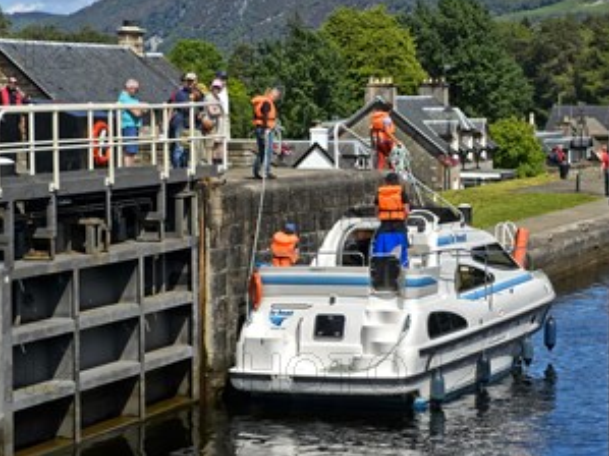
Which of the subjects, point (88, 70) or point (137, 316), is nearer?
point (137, 316)

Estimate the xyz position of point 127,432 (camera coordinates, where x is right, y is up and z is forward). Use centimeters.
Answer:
(-280, -324, 2916)

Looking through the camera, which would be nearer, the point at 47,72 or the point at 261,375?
the point at 261,375

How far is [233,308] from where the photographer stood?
32436 millimetres

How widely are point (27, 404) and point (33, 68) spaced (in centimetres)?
2985

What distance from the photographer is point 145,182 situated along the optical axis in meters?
29.7

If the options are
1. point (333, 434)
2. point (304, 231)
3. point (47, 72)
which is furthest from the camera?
point (47, 72)

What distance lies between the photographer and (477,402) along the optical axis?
102ft

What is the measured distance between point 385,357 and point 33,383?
18.0ft

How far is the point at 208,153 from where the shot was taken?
126 ft

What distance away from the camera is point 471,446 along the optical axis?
90.5 feet

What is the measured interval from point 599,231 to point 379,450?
1383 inches

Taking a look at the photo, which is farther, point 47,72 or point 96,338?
point 47,72

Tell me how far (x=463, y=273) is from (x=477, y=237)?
1.22 metres

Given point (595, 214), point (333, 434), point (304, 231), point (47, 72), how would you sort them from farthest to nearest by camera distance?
1. point (595, 214)
2. point (47, 72)
3. point (304, 231)
4. point (333, 434)

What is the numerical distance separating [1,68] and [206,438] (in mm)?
30035

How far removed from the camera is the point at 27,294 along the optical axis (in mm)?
27228

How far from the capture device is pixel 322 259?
33.2 m

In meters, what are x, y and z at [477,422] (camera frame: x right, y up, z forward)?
(2.79, -3.14, 29.48)

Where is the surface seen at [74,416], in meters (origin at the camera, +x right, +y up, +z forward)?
(-3.45, -2.83, 27.72)

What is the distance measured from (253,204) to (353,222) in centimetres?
186

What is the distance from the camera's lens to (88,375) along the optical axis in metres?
28.2

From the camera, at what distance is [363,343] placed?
28.9 metres
